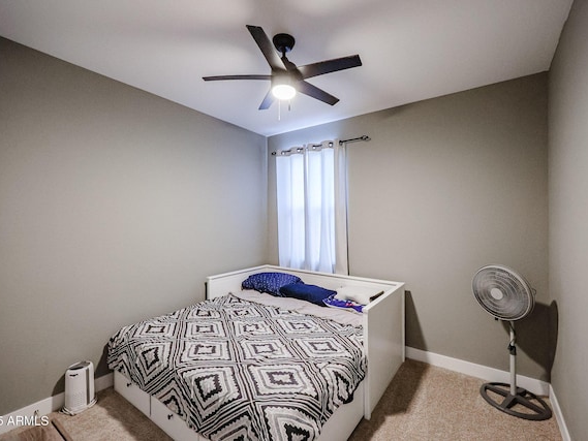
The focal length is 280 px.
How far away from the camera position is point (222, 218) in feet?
10.9

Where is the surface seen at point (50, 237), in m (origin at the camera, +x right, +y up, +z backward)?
(-1.78, -0.12, -2.11)

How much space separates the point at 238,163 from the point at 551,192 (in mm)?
3081

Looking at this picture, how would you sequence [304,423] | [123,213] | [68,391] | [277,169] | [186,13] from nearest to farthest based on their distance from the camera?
[304,423], [186,13], [68,391], [123,213], [277,169]

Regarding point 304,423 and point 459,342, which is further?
point 459,342

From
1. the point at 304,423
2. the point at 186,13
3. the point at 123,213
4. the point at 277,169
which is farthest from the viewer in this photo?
the point at 277,169

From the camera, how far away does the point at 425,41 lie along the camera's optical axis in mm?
1827

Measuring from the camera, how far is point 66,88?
86.2 inches

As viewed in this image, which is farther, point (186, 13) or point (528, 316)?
point (528, 316)

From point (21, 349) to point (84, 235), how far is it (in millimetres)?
842

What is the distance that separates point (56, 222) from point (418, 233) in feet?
10.0

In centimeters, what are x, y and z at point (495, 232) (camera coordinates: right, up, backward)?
(175, -11, -234)

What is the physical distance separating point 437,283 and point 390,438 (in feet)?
4.60

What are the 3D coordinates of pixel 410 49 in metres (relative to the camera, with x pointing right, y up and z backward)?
(0.82, 1.20, -1.91)

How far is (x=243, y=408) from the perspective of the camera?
4.39 ft

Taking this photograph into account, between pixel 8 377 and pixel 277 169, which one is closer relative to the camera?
pixel 8 377

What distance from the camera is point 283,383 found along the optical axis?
57.8 inches

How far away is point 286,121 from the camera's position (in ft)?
11.0

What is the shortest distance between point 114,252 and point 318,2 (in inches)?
94.6

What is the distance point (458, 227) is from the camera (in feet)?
8.24

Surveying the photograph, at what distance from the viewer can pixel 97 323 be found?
233cm

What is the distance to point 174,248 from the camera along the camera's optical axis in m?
2.85

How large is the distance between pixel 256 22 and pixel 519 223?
8.17 feet
